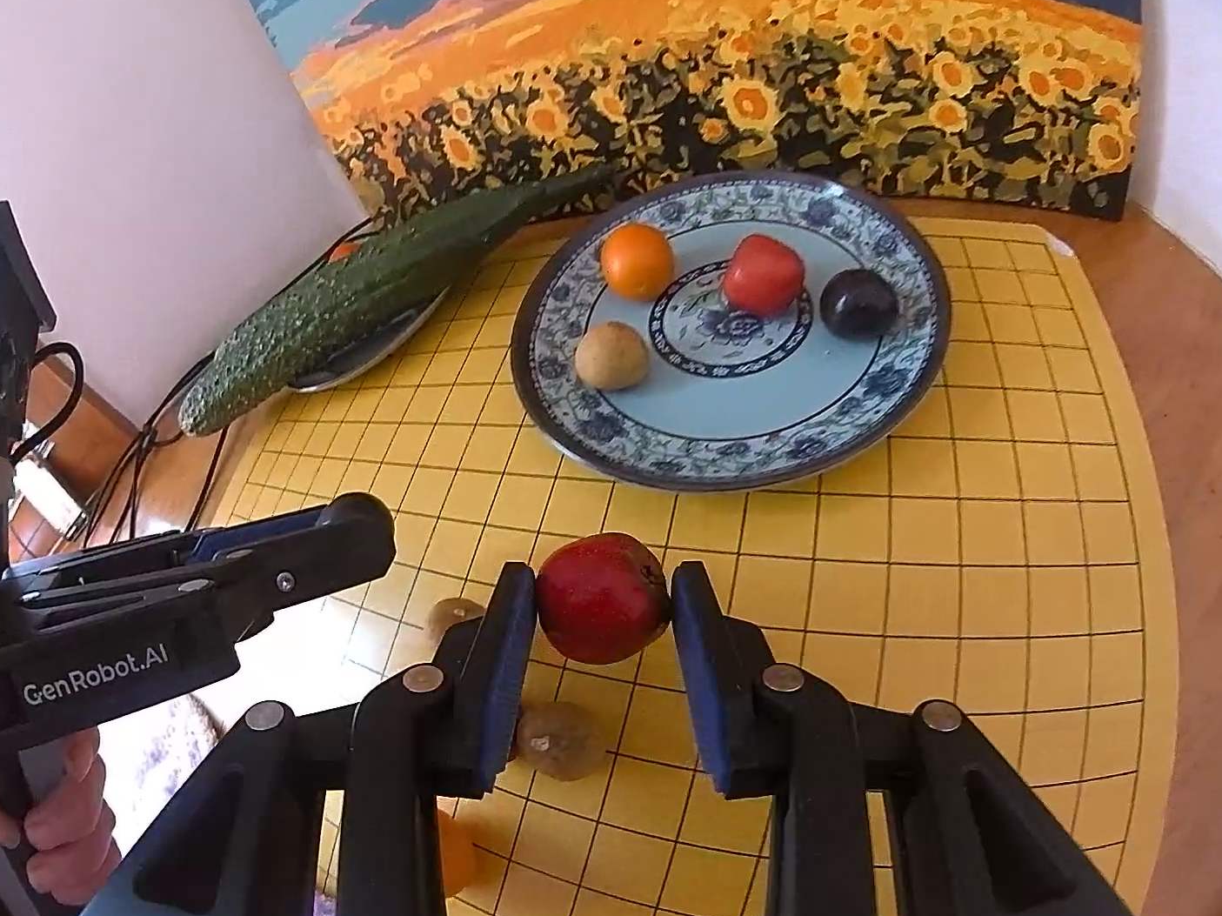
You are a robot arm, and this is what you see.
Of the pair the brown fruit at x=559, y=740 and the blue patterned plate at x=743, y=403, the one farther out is the blue patterned plate.
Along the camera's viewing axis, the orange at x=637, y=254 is 20.9 cm out.
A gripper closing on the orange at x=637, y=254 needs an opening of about 3.1 cm.
